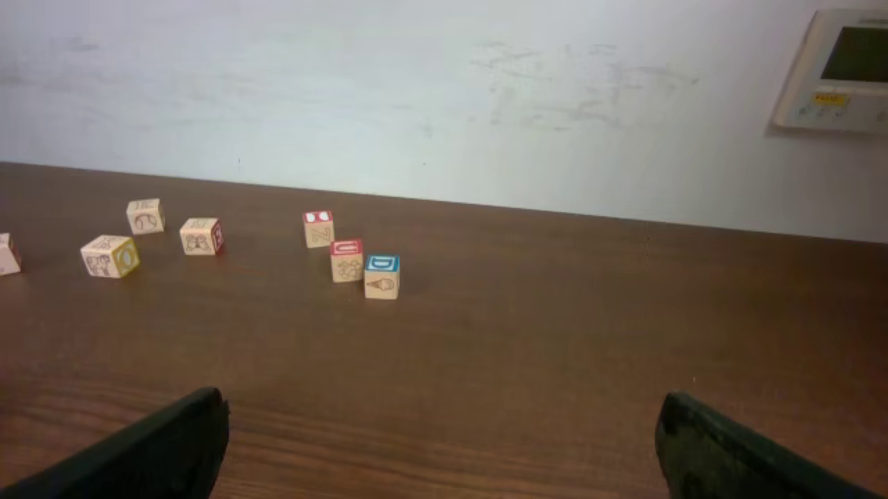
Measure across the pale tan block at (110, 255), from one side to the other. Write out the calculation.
Actual size ≈ 3.9 cm
Edges: (110, 236), (110, 276)
Apparent size = 276 - 236 = 40 px
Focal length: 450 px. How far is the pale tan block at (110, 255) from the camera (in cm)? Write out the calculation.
Depth = focal length * actual size / apparent size = 450 * 3.9 / 40 = 43.9 cm
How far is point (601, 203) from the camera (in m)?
0.618
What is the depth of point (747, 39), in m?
0.504
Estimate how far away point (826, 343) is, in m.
0.407
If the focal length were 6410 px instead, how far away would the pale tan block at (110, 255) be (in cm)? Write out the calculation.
Depth = focal length * actual size / apparent size = 6410 * 3.9 / 40 = 625.0 cm
